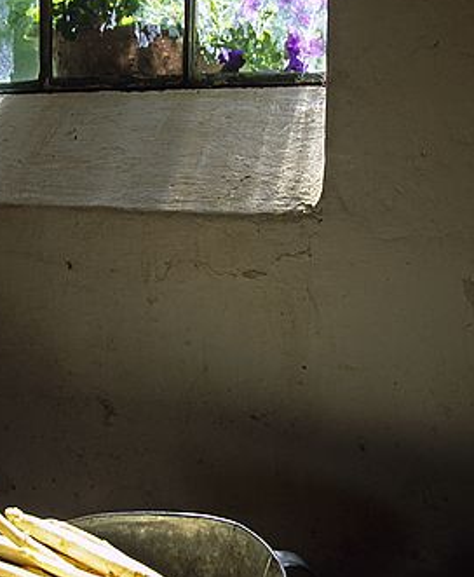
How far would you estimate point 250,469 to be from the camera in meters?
1.14

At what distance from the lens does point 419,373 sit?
1020mm

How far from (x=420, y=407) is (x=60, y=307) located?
0.51m

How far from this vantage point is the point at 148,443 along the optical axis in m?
1.22

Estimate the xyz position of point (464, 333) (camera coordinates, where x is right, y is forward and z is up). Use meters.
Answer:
(0.23, 0.99, -0.05)

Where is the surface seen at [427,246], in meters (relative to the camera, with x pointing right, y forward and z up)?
(0.20, 1.00, 0.04)

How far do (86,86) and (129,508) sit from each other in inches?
23.2

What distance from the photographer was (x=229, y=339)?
1.14 metres

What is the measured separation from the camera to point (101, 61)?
4.44ft

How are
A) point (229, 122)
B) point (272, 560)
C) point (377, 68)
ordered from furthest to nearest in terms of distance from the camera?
1. point (229, 122)
2. point (377, 68)
3. point (272, 560)

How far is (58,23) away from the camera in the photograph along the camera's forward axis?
1.38 m

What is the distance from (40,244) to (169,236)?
0.21 m

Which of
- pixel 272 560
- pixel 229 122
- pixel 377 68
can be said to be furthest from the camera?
pixel 229 122

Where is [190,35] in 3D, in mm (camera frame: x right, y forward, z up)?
(-62, 1293, 341)

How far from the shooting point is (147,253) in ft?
3.88

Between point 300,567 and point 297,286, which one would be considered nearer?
point 300,567

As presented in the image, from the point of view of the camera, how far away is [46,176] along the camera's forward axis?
1.27 metres

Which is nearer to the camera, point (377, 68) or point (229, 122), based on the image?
point (377, 68)

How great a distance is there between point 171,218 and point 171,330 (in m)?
0.14

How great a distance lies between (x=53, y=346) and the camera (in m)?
1.29

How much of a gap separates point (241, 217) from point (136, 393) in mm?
281

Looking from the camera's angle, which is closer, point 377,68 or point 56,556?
point 56,556

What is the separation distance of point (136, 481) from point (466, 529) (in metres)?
0.43
